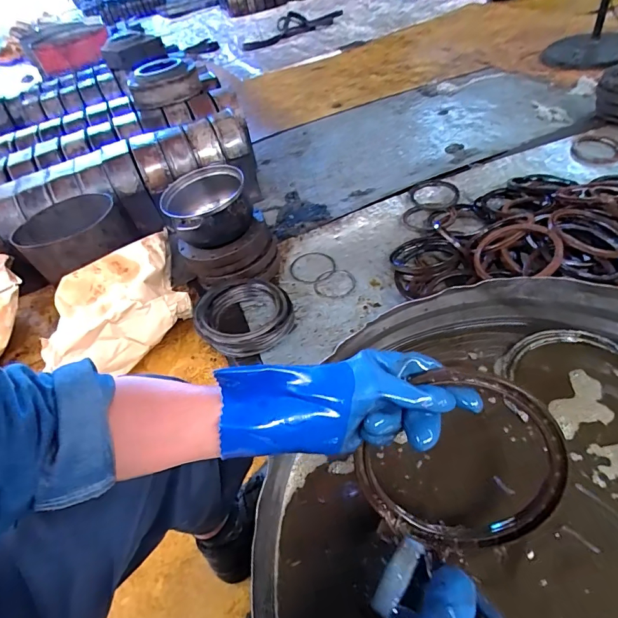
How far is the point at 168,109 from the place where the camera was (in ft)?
5.035

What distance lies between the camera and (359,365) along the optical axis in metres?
0.351

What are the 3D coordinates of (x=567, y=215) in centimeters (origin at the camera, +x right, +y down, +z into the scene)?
(63.5, -23.0, 99.3)

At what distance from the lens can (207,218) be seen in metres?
0.927

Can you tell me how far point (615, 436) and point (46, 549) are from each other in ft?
1.915

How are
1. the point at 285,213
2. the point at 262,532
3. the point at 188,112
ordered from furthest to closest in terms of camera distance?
1. the point at 188,112
2. the point at 285,213
3. the point at 262,532

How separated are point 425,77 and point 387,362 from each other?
250.8cm

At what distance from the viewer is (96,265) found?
100.6 centimetres

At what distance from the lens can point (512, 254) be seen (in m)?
1.006

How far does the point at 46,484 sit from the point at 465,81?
2402mm

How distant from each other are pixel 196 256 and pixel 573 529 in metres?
0.875

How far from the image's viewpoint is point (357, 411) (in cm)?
33.0

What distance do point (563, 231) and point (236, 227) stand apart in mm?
789

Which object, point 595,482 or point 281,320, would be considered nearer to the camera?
point 595,482

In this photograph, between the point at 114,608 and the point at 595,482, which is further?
the point at 114,608

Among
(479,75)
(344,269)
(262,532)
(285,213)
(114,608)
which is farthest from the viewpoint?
(479,75)

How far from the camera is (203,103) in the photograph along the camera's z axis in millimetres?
1498

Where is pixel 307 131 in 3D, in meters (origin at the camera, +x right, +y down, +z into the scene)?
(-0.007, -0.776, 1.772)

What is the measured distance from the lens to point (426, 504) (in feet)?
1.433

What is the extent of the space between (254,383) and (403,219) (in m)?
1.010

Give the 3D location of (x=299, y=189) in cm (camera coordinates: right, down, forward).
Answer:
(-3.5, -42.2, 143.1)

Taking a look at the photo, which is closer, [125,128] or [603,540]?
[603,540]

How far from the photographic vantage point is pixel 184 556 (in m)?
0.710
